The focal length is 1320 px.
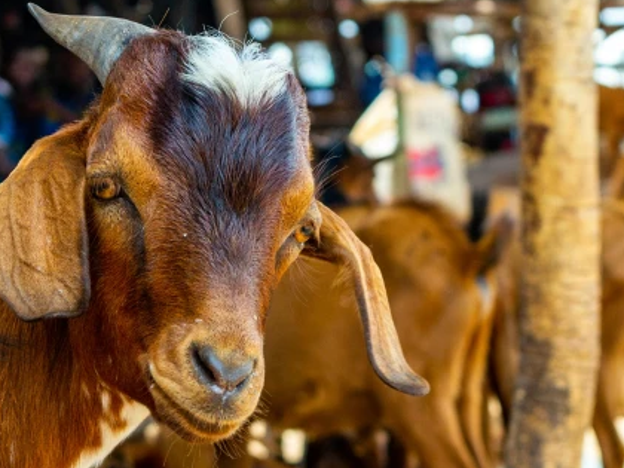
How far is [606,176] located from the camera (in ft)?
37.1

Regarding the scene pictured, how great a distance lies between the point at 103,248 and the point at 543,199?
6.28 feet

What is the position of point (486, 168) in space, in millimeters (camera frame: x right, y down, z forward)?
(1571, -587, 11947)

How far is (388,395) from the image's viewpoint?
539 cm

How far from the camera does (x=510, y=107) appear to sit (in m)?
13.7

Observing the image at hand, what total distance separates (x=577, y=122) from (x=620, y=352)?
9.41 feet

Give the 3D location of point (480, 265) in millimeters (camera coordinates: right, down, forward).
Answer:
(703, 131, 5523)

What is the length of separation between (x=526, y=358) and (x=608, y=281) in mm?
2733

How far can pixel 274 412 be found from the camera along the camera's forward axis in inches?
224

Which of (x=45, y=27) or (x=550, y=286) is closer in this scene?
(x=45, y=27)

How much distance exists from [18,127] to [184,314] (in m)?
9.11

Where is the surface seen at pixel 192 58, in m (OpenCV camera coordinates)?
(-0.22, -0.32, 2.41)

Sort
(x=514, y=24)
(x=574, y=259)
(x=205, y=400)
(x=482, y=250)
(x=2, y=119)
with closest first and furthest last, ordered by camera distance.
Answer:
(x=205, y=400) → (x=574, y=259) → (x=482, y=250) → (x=2, y=119) → (x=514, y=24)

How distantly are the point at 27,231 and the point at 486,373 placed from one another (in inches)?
170

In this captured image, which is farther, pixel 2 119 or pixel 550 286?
pixel 2 119

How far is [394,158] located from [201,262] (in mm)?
5481

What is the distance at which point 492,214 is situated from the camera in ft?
20.8

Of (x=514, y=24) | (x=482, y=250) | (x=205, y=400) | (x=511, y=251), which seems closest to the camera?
(x=205, y=400)

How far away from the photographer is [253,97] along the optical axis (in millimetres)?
2420

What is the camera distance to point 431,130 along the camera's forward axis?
760 cm

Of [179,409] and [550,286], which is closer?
[179,409]

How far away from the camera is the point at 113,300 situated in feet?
7.60

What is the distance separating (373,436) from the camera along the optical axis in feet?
21.8
